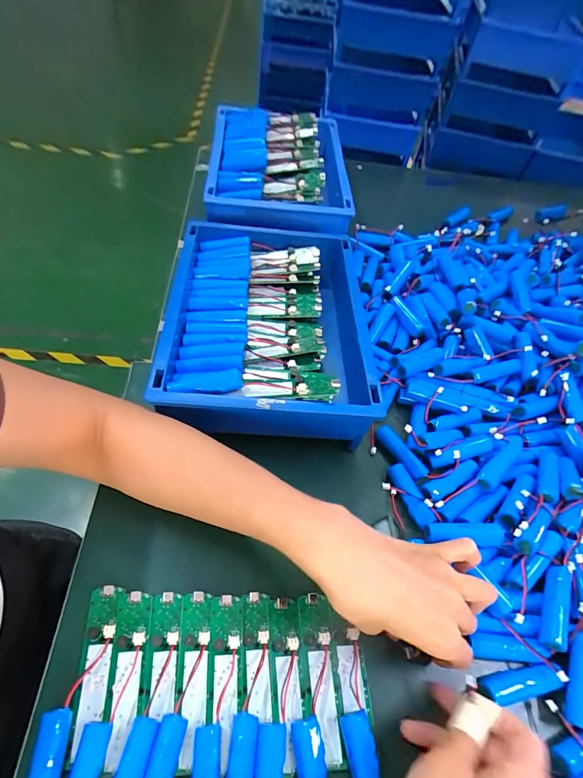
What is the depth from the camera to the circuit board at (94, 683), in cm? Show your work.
Opposite edges: (103, 586), (73, 760)
Physical size across the view ≈ 13.3 cm
Apparent size = √((103 - 73)² + (760 - 586)²) = 177 px
Focal length ≈ 380 px
Depth = focal length · physical size / apparent size = 380 · 13.3 / 177 = 28.6 cm
